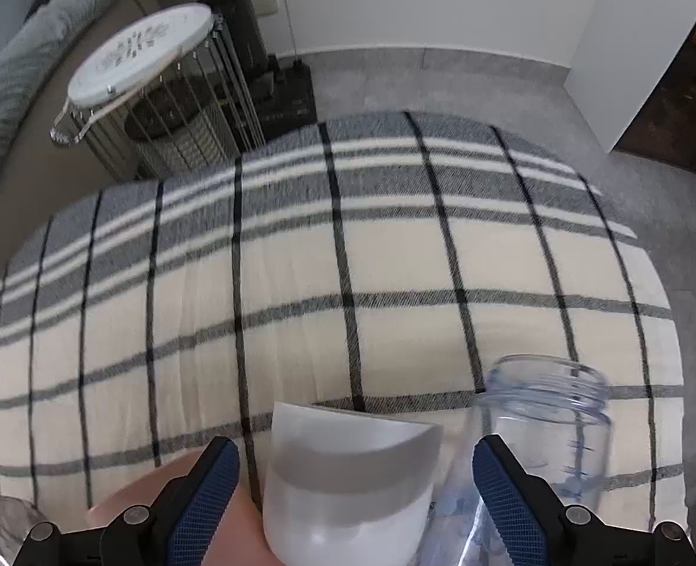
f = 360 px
depth of the checked cloth at <289, 293> = 0.19m
the white cup at <347, 494> camera range = 0.10m
the spot at <543, 436> depth (from camera) = 0.12m
front-most of the spot at <568, 387>, the spot at <394, 296> = the spot at <568, 387>
camera distance the spot at <389, 96> minus the spot at <523, 382> = 0.80m
the spot at <263, 295>/the spot at <447, 134> farther from lens = the spot at <447, 134>
d(the checked cloth at <289, 293>, the spot at <447, 134>) = 0.15m
